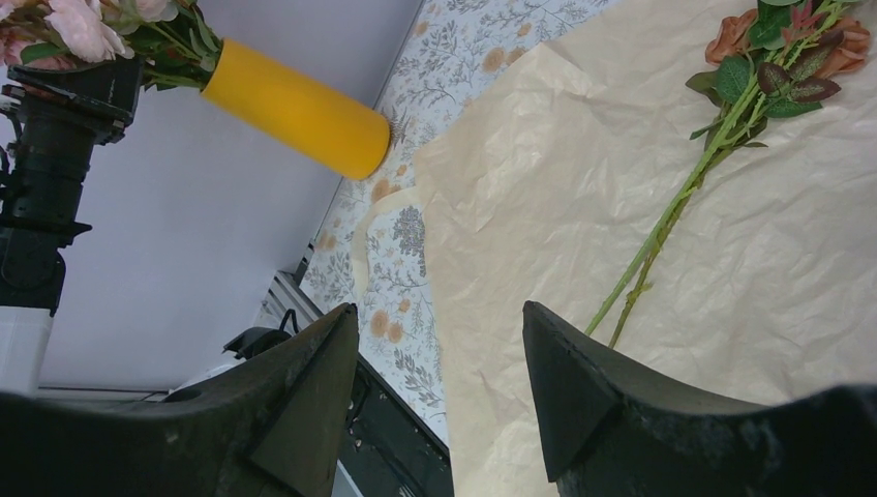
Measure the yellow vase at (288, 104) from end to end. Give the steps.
True size ≈ 26.4 cm
Edge pixels: (218, 67), (382, 155)
Size in pixels = sqrt((382 - 218)^2 + (155 - 67)^2) = 186 px
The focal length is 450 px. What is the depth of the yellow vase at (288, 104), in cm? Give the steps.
Distance = focal length * true size / size in pixels = 450 * 26.4 / 186 = 63.9 cm
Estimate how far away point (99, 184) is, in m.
0.681
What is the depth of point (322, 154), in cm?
70.0
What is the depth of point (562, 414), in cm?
10.1
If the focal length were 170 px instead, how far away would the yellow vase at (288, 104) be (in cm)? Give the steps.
Distance = focal length * true size / size in pixels = 170 * 26.4 / 186 = 24.1 cm
